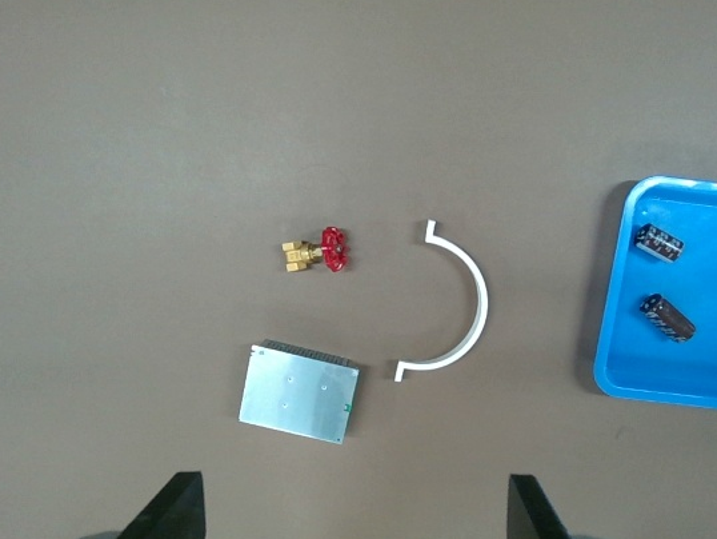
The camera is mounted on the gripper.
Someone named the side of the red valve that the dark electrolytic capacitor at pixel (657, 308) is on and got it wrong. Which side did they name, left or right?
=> Left
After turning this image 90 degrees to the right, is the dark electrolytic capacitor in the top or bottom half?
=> Bottom
